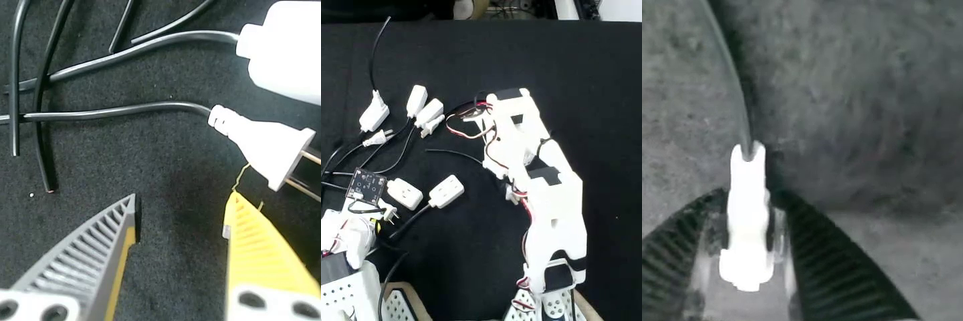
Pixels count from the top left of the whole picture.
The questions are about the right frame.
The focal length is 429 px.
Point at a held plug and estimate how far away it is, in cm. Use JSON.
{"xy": [747, 241], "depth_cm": 11.5}
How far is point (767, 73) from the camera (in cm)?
8.7
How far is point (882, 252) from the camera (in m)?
0.136
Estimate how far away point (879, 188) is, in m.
0.109
